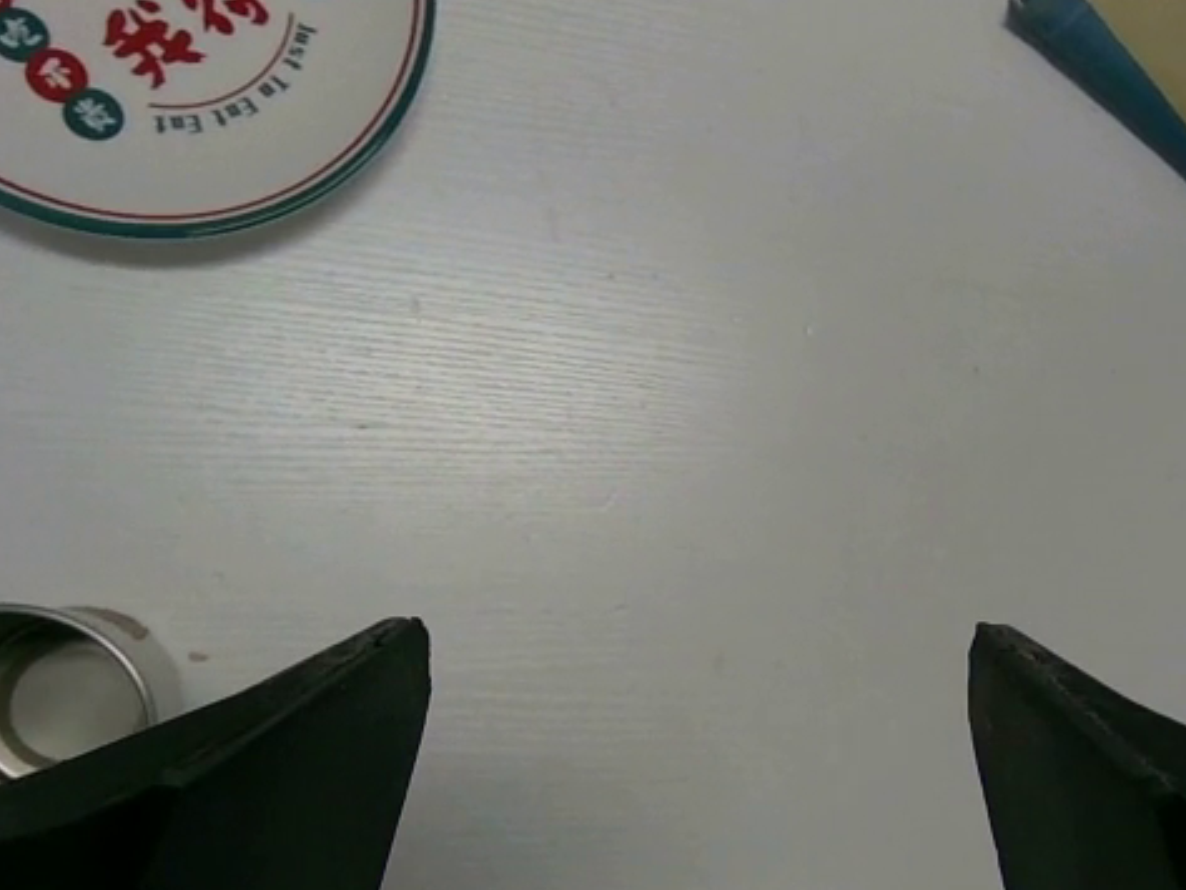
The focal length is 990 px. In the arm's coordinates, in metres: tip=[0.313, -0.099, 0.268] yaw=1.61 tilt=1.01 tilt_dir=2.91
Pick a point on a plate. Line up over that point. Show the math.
Plate: pixel (164, 78)
Where the gripper would land: (463, 618)
Offset right in the image ~ -0.111 m
Offset up in the image ~ 0.193 m
Image right, in the arm's axes = (cos(yaw), sin(yaw)) = (cos(1.61), sin(1.61)) = (-0.039, 0.999)
Image up, in the arm's axes = (-sin(yaw), cos(yaw)) = (-0.999, -0.039)
Move = offset right * image right + offset up * image up = -0.111 * (-0.039, 0.999) + 0.193 * (-0.999, -0.039) = (-0.188, -0.118) m
New position = tip + move = (0.313, -0.099) + (-0.188, -0.118) = (0.125, -0.217) m
Length of the move = sqrt((-0.188)**2 + (-0.118)**2) = 0.222 m
Lined up already (within 0.02 m)? 0.222 >= 0.02, so no
